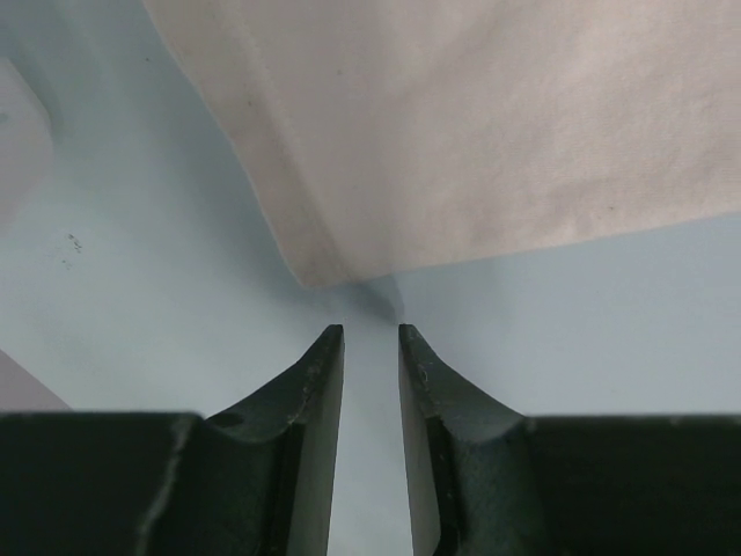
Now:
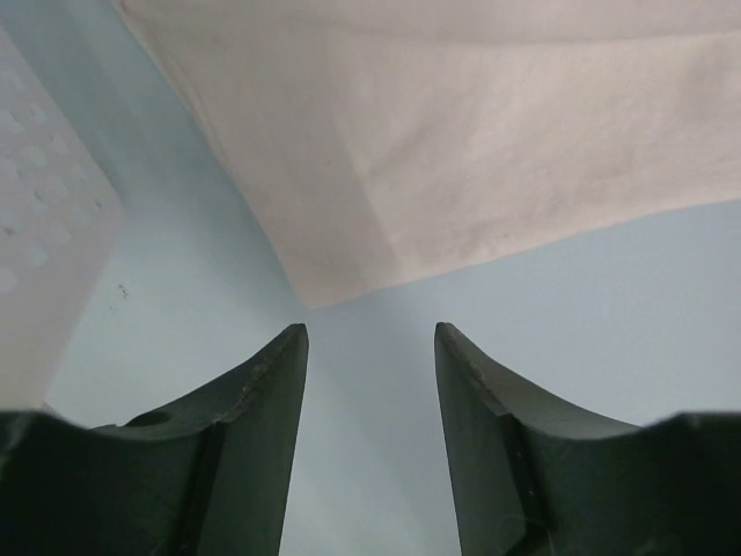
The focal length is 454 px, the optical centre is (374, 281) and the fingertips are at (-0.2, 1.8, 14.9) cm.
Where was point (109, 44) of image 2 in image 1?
out of view
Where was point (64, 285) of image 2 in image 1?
out of view
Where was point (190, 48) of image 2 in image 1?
out of view
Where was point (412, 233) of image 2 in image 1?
[464, 192]
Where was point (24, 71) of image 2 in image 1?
out of view
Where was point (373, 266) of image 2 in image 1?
[400, 238]
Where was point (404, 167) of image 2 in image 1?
[462, 85]
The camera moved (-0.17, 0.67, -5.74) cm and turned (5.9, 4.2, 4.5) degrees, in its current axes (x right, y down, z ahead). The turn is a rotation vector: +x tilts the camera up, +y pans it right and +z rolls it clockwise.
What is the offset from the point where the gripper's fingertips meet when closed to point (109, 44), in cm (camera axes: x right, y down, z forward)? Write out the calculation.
In image 1: out of view, so can't triangulate
Depth by eye ~ 14.7 cm
Right of the camera ~ -8.7 cm
Down from the camera ~ -7.8 cm
Offset = (right, down, depth) - fingertips = (-8.7, -7.8, 14.7) - (-0.2, 1.8, 14.9) = (-8.5, -9.6, -0.2) cm
Would closing now pinch that exact spot? no
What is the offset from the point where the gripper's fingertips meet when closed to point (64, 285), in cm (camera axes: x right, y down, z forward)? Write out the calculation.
In image 1: out of view, so can't triangulate
Depth by eye ~ 13.0 cm
Right of the camera = (x - centre x) * depth / focal length = (64 - 374) * 13.0 / 454 = -8.9 cm
Down from the camera = (y - centre y) * depth / focal length = (285 - 281) * 13.0 / 454 = 0.1 cm
Offset = (right, down, depth) - fingertips = (-8.9, 0.1, 13.0) - (-0.2, 1.8, 14.9) = (-8.7, -1.7, -1.9) cm
Would closing now pinch that exact spot? no
